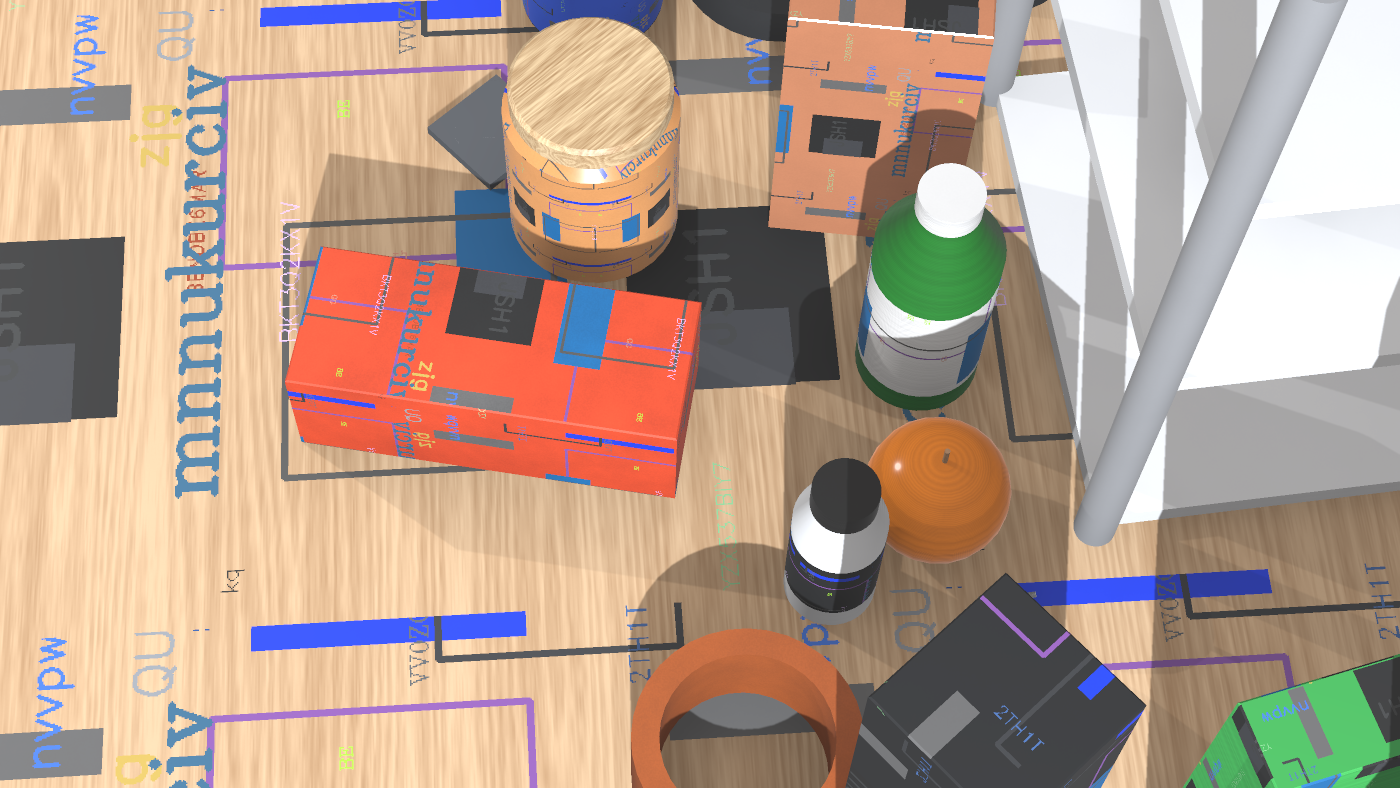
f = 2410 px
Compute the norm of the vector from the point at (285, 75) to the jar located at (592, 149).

23.2cm.

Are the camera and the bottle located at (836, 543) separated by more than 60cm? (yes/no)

Yes.

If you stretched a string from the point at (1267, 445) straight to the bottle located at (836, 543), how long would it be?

23.9cm.

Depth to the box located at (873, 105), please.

110.2cm.

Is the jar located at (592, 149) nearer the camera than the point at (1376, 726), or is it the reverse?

The point at (1376, 726).

